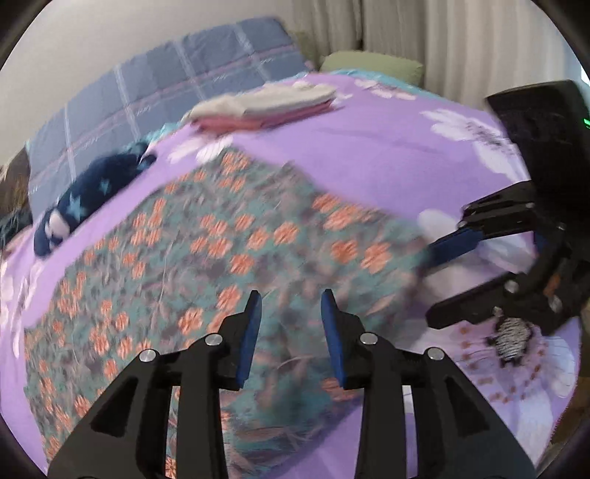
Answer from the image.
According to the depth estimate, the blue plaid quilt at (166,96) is 695mm from the camera.
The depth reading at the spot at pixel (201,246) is 197mm.
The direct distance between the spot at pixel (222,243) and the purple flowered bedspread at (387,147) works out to 216mm.
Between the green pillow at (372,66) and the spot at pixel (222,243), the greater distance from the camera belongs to the green pillow at (372,66).
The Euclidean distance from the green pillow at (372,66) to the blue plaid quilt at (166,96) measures 882mm.
